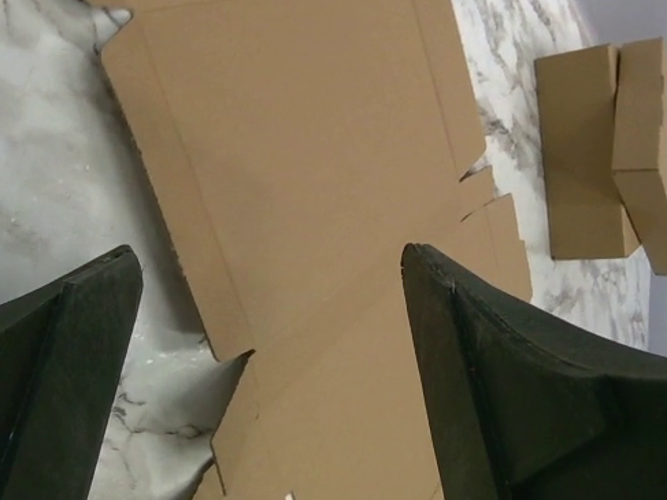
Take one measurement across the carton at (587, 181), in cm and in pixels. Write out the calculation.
Actual span: about 17.9 cm
Endpoints: (572, 53), (596, 258)
Span in pixels = sqrt((596 - 572)^2 + (258 - 53)^2) = 206 px
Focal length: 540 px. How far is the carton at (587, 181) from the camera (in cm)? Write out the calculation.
Depth = focal length * actual span / span in pixels = 540 * 17.9 / 206 = 46.9 cm
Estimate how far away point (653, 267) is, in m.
0.523
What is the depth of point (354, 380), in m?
0.262
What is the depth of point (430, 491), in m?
0.312
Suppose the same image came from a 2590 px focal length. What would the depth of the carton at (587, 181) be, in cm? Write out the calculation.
Depth = focal length * actual span / span in pixels = 2590 * 17.9 / 206 = 225.1 cm
